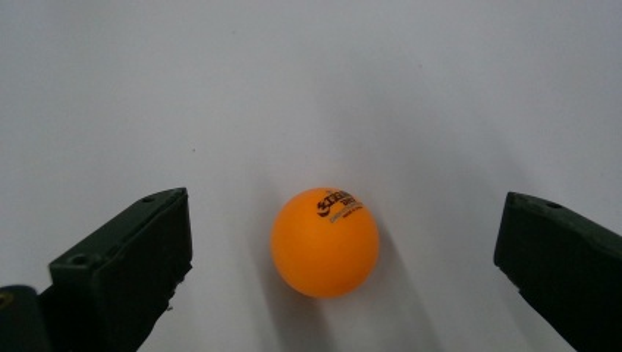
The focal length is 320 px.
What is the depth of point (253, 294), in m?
0.134
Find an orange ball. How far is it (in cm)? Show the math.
Location: (324, 244)
Edge pixels: (325, 188), (325, 297)
Span in pixels = 297 − 188 = 109 px
Actual span ≈ 3.8 cm
Distance = focal length × actual span ÷ span in pixels = 320 × 3.8 ÷ 109 = 11.2 cm
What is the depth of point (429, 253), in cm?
14.0
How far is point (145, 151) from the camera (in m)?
0.155
